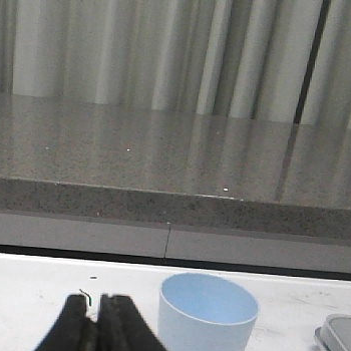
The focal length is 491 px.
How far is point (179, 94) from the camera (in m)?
1.179
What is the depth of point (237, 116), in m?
1.177
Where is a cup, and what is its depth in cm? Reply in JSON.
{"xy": [206, 332], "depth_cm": 35.2}
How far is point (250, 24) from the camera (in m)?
1.103
